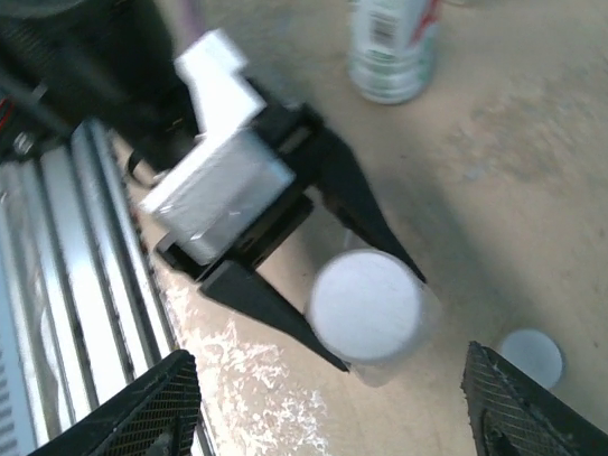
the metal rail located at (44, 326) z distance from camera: 34.4cm
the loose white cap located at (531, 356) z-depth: 28.0cm
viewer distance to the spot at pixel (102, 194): 37.9cm
